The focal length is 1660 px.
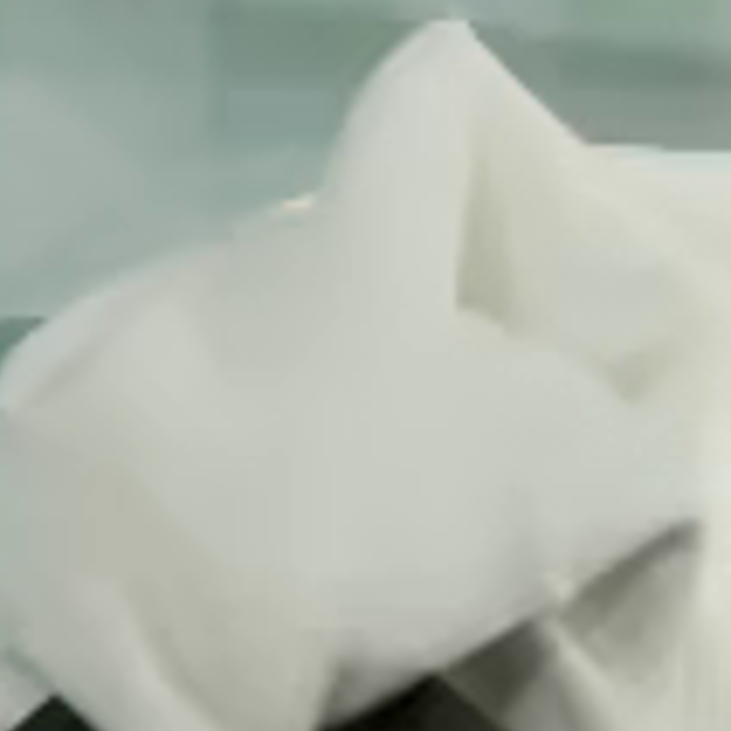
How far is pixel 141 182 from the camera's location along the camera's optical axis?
0.285 metres

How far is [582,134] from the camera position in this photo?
335 mm

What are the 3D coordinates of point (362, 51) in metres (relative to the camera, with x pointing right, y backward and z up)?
(-0.001, -0.306, 0.058)

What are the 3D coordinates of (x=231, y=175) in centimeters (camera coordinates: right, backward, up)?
(-2.4, -29.4, 3.4)

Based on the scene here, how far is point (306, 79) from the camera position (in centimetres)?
30.0

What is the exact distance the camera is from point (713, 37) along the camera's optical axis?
0.351 metres

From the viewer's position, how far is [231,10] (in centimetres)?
29.1

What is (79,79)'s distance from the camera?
0.908ft

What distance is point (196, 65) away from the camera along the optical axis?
28.8 cm

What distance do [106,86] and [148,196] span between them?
0.020 metres

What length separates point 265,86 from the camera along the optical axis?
0.970 feet

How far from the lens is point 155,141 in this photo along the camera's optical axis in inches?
11.24

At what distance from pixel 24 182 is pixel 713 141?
15.4 centimetres

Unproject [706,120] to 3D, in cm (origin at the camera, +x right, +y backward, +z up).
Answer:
(7.1, -35.2, 5.1)
